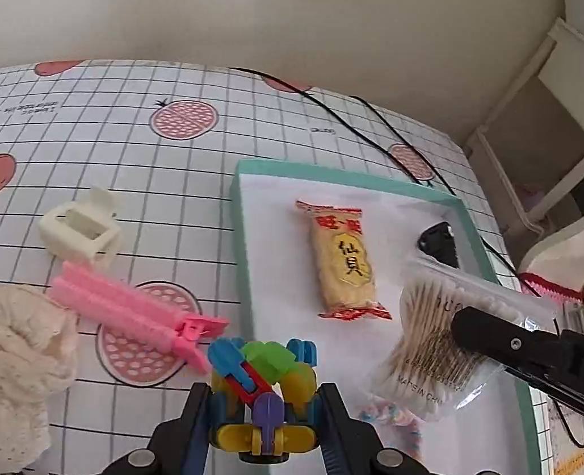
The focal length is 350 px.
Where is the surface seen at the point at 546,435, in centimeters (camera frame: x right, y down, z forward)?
(27.0, 18.0, 24.3)

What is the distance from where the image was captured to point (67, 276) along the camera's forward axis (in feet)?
0.565

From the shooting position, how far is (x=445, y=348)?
0.156 meters

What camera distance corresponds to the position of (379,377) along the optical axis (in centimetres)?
16.5

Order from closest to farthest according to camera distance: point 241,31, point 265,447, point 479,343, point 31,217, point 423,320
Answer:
point 265,447 < point 479,343 < point 423,320 < point 31,217 < point 241,31

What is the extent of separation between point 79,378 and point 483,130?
65.5cm

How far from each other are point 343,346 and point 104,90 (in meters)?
0.348

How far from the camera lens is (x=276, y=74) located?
48.5cm

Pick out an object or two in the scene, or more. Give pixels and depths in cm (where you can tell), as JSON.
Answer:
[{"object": "pink hair clip", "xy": [138, 312], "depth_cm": 17.6}, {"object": "teal-edged white box", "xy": [524, 414], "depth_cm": 22.1}, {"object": "cream lace scrunchie", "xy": [1, 369]}]

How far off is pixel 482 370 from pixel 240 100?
0.339 m

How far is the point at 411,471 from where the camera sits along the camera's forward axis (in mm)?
65

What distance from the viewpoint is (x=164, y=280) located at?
0.709 feet

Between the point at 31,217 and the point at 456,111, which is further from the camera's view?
the point at 456,111

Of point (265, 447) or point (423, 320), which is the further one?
point (423, 320)

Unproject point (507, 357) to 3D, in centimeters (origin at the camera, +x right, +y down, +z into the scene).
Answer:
(9.7, 4.7, 12.6)

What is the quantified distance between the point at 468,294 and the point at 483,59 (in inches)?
18.92

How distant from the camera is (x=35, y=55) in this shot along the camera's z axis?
37.3 centimetres

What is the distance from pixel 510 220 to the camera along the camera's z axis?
0.446 metres
